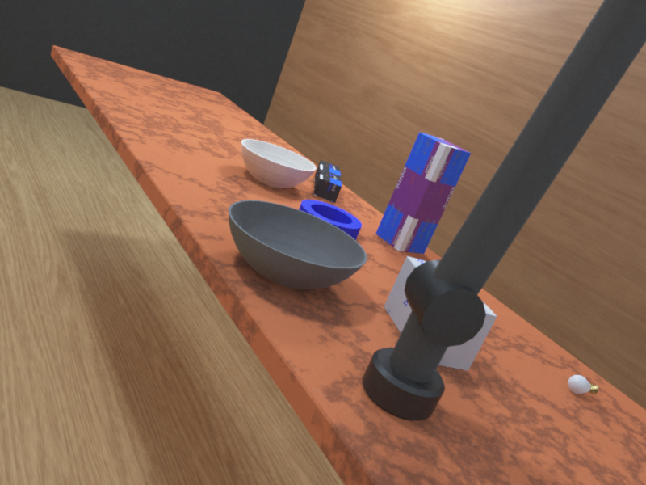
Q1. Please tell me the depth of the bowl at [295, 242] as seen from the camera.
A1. About 31.7 inches

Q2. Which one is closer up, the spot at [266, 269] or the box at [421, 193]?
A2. The spot at [266, 269]

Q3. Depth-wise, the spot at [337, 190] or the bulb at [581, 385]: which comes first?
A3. The bulb at [581, 385]

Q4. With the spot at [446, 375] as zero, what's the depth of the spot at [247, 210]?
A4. About 4.7 inches

